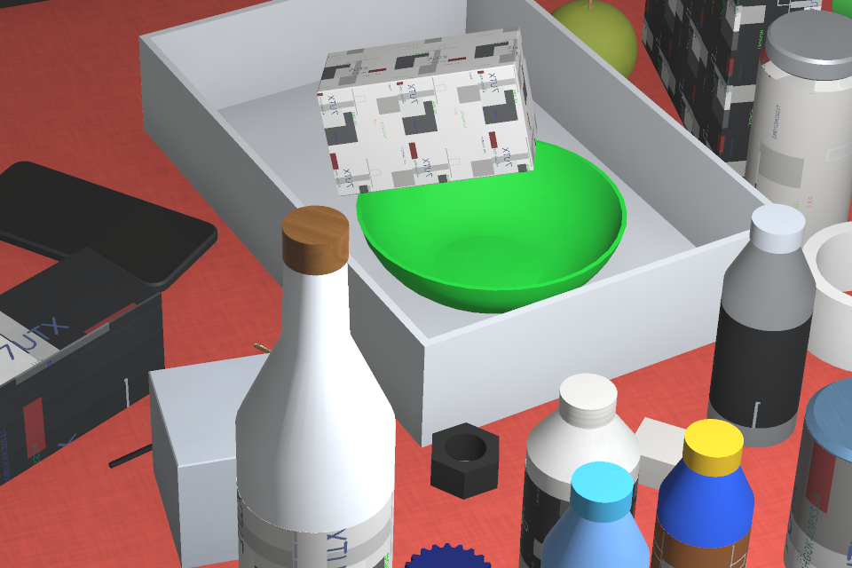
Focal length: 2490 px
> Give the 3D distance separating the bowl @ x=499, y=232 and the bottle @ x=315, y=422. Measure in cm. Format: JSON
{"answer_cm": 49}
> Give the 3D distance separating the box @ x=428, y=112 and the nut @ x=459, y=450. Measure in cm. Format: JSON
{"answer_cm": 22}
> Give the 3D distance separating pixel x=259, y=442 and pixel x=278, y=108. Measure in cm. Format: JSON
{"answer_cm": 61}
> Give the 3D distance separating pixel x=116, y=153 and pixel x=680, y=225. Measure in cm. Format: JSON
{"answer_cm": 38}
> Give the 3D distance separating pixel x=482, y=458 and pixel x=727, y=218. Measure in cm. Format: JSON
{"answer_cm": 26}
